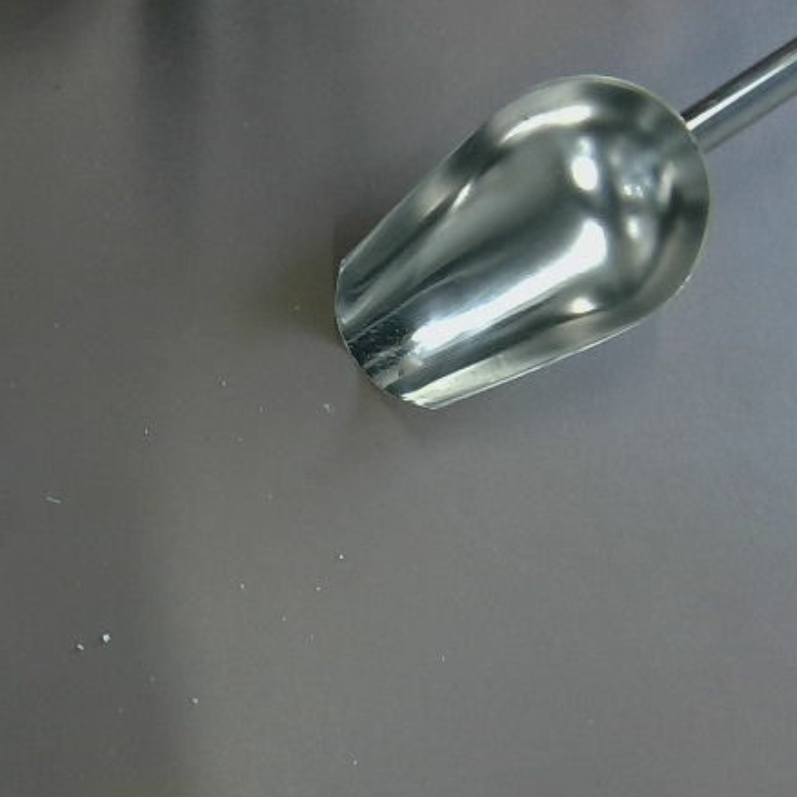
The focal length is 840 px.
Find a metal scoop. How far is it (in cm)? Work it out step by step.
Pixel: (535, 232)
Opposite edges: (545, 84), (696, 260)
Apparent span = √((696 − 545)² + (260 − 84)²) = 232 px
Physical span ≈ 8.8 cm
Distance = focal length × physical span ÷ apparent span = 840 × 8.8 ÷ 232 = 31.9 cm
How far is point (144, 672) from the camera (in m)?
0.347
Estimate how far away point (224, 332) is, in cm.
34.7
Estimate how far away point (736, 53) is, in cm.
35.8
